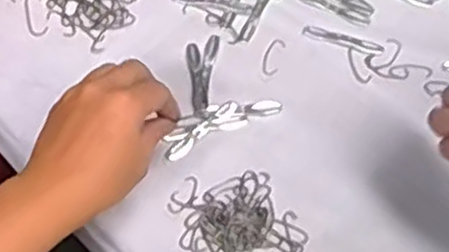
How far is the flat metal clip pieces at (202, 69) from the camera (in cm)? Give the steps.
Opposite edges: (210, 36), (196, 111)
True span ≈ 6.5 cm
Span in the image = √((210 − 196)² + (111 − 36)²) = 76 px
Focal length ≈ 720 px
Depth = focal length × true span ÷ span in the image = 720 × 6.5 ÷ 76 = 61.6 cm
